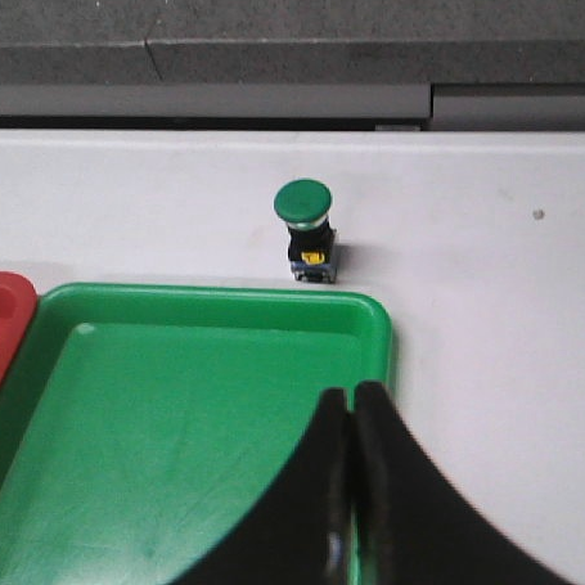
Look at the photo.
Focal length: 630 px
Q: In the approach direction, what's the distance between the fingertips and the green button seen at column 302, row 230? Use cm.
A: Still 30.2 centimetres.
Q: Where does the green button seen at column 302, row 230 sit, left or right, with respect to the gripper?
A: The answer is left.
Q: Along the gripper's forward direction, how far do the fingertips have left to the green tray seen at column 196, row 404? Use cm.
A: 25.8 centimetres more.
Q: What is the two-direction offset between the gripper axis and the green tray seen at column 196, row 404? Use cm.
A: The alignment correction needed for the green tray seen at column 196, row 404 in gripper coordinates is 10.4 centimetres left and 16.3 centimetres down.
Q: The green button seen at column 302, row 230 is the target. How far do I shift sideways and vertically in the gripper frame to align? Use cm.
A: Move the gripper 3.5 centimetres left and 5.7 centimetres down.
